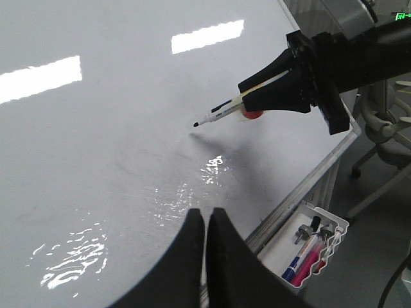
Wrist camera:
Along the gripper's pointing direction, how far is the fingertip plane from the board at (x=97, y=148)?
approx. 20.4 cm
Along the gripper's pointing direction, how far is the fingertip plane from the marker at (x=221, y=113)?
approx. 26.7 cm
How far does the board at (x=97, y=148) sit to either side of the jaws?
10.7 cm to the left
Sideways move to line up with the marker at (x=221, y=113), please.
2.3 cm to the right
